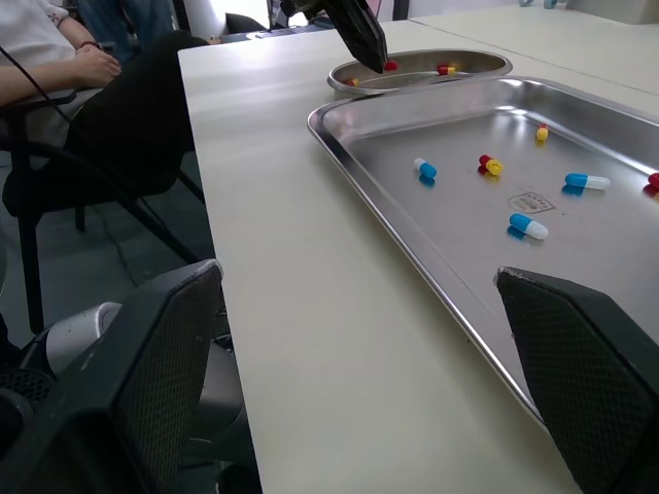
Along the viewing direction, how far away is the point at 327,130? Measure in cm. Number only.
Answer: 27.7
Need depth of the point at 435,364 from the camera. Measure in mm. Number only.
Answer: 151
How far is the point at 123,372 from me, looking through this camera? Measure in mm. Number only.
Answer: 57
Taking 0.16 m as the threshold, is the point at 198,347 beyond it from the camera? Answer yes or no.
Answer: no
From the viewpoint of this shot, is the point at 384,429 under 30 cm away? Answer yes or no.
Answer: yes
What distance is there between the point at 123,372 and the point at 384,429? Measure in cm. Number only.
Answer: 9.9
